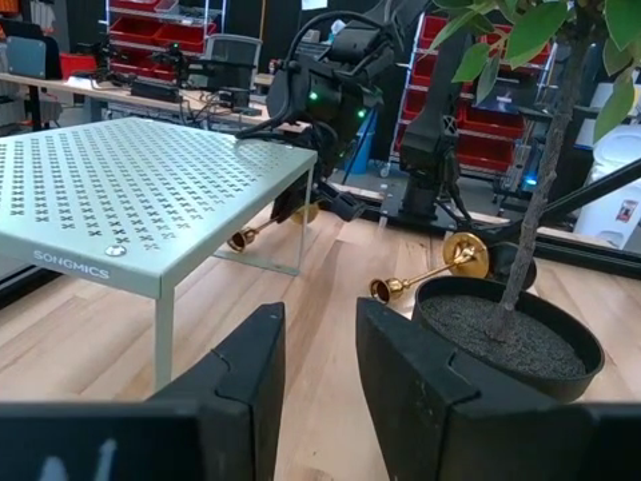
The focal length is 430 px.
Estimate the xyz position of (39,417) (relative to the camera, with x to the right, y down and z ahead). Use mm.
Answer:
(-22, 14, 32)

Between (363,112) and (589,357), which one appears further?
(363,112)

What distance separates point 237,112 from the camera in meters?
2.03

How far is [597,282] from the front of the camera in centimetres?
66.1

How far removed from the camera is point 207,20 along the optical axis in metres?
4.45

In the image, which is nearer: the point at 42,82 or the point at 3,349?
the point at 3,349

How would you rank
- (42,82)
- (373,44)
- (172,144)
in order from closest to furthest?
1. (172,144)
2. (373,44)
3. (42,82)

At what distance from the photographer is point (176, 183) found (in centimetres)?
29.4

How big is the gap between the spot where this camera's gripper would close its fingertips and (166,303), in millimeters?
107

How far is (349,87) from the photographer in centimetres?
50.2

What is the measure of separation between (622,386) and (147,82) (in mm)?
2272

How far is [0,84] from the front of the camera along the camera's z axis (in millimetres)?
2280

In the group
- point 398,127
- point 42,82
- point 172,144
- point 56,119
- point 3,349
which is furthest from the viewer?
point 398,127

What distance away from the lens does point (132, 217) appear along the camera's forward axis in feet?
0.75

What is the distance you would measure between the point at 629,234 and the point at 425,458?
408.5 centimetres

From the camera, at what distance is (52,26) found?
2471mm

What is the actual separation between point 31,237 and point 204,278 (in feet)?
0.96

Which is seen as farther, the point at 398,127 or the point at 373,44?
the point at 398,127

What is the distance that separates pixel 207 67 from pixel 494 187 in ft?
8.96

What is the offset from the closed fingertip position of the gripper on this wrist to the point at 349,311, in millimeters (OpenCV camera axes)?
(29, 57, 359)

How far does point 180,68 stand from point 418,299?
2734mm

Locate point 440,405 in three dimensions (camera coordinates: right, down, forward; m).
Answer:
(0.017, 0.023, 0.063)

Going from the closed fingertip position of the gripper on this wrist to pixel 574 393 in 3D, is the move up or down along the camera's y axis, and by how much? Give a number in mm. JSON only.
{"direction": "down", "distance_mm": 72}

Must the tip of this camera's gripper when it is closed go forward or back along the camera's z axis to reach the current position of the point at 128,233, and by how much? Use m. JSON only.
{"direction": "forward", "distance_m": 0.101}

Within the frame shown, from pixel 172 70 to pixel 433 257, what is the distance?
8.162ft

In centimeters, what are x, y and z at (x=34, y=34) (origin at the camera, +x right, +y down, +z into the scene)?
(-148.7, -107.4, 211.4)

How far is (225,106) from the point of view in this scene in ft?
6.93
